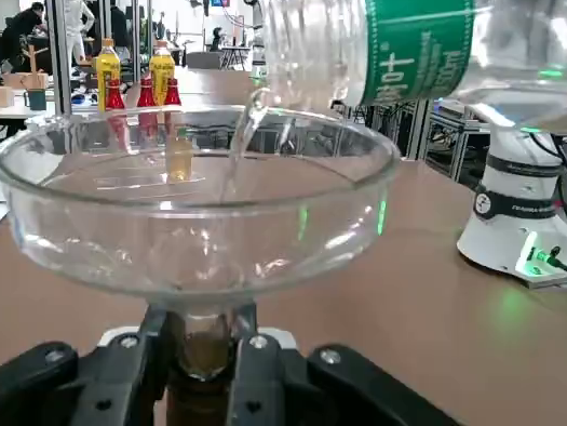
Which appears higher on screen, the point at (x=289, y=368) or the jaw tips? The jaw tips are higher in the shot.
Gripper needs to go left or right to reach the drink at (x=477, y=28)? The answer is right.
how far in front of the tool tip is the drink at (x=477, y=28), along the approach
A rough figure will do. 0.02 m from the fingertips.
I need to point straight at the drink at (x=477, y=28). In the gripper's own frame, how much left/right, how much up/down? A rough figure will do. You'd move 0.11 m to the right and 0.11 m up.
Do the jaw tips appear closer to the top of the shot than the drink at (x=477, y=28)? No.
